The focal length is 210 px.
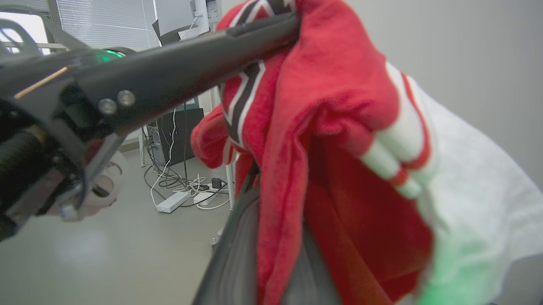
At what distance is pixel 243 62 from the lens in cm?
7.3

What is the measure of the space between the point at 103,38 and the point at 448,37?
2818mm

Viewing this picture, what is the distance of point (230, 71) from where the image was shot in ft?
0.24

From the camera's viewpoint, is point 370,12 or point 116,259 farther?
point 116,259

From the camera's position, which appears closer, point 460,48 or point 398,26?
point 460,48

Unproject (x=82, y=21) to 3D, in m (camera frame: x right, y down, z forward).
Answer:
(-1.823, -1.279, 1.916)

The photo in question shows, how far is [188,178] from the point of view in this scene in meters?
1.65

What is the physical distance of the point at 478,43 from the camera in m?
0.40

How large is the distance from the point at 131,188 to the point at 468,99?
184.2 centimetres

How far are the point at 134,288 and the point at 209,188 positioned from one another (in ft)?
2.33

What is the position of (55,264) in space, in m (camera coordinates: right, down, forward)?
(-0.937, 0.496, 0.855)

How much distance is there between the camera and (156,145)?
183.6 cm

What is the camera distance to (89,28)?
1973 mm

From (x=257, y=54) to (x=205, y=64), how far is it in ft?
0.06

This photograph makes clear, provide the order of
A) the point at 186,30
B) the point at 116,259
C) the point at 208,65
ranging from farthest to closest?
the point at 186,30, the point at 116,259, the point at 208,65

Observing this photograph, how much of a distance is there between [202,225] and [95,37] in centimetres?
230.7

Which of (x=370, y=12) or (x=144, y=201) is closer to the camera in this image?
(x=370, y=12)

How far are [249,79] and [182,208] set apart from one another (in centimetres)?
129.8

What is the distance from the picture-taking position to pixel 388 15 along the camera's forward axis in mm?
477

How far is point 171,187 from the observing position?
1466 mm

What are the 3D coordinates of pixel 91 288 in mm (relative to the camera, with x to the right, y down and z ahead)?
(-659, 508, 735)

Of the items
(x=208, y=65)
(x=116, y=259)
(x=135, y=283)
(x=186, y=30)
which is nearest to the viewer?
(x=208, y=65)

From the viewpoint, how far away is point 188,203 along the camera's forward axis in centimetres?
126.1
